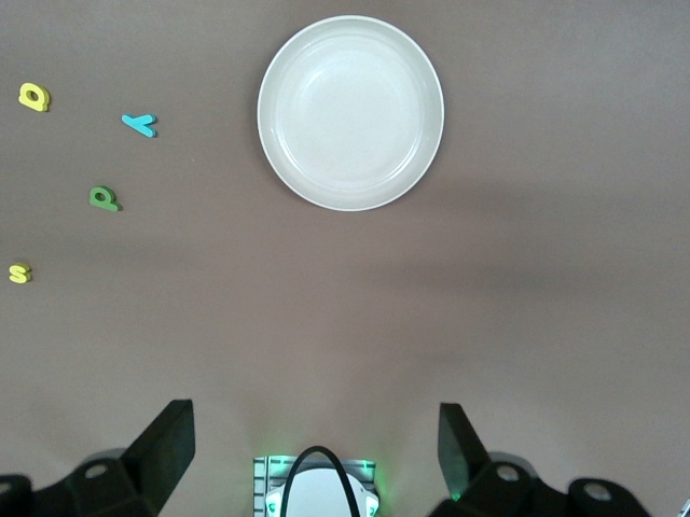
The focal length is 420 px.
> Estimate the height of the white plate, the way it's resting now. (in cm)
2.0 cm
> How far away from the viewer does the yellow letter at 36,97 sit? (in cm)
44.3 cm
